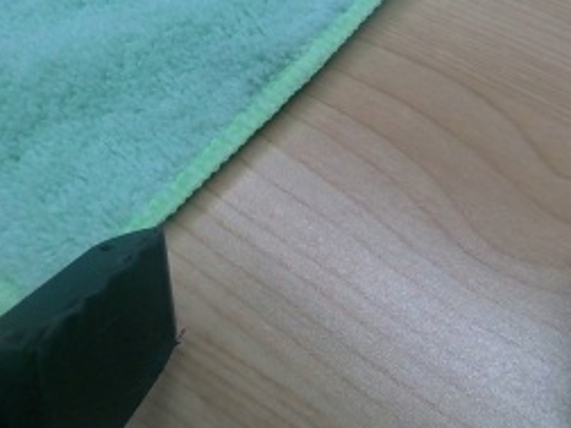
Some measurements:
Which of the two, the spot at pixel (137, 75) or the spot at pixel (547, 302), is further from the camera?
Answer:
the spot at pixel (137, 75)
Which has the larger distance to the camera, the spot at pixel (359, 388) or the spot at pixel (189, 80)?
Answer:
the spot at pixel (189, 80)
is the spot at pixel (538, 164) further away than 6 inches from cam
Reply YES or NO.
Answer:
NO
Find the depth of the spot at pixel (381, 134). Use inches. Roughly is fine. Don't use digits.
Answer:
five inches
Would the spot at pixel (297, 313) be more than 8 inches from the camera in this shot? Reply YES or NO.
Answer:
NO
